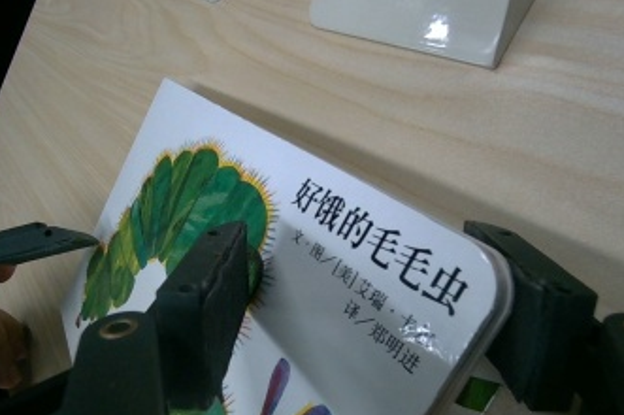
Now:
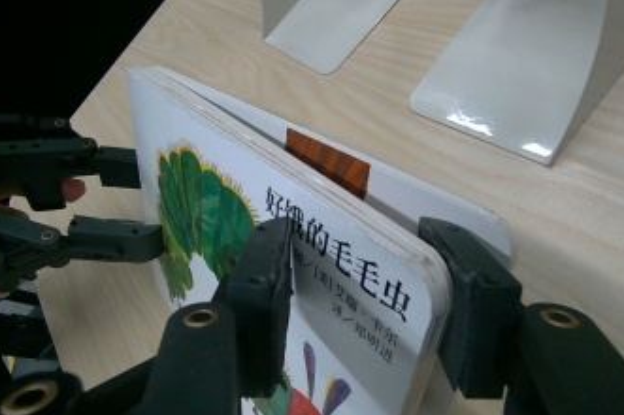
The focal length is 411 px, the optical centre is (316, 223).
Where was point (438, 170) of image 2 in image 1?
[351, 102]
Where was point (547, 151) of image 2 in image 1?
[488, 46]
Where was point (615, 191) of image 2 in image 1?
[592, 89]
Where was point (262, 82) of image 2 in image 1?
[154, 27]
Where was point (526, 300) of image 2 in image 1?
hidden
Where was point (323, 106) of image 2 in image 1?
[217, 44]
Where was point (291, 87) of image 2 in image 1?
[183, 27]
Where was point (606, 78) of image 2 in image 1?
out of view
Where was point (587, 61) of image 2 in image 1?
out of view
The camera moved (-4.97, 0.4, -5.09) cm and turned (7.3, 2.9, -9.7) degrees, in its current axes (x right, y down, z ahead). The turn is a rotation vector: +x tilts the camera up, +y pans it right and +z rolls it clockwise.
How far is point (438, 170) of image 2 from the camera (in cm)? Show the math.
Match in image 1: (351, 102)
Lens distortion: small
Without the rotation = (351, 102) rotated by (-7.3, -2.9, 9.7) degrees = (344, 163)
Disparity in x = 344 - 438 = -94 px
Pixels from centre = 344 - 316 = 28 px
Depth = (focal length * move right - pixels from centre * move ahead) / disparity = (411 * (-4.97) - 28 * (-5.09)) / (-94) = (-2042.67 - (-142.52)) / (-94) = -1900.15 / (-94) = 20.2 cm
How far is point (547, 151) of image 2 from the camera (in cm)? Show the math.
Match in image 1: (488, 46)
Lens distortion: small
Without the rotation = (488, 46) rotated by (-7.3, -2.9, 9.7) degrees = (479, 135)
Disparity in x = 479 - 547 = -68 px
Pixels from centre = 479 - 316 = 163 px
Depth = (focal length * move right - pixels from centre * move ahead) / disparity = (411 * (-4.97) - 163 * (-5.09)) / (-68) = (-2042.67 - (-829.67)) / (-68) = -1213 / (-68) = 17.8 cm
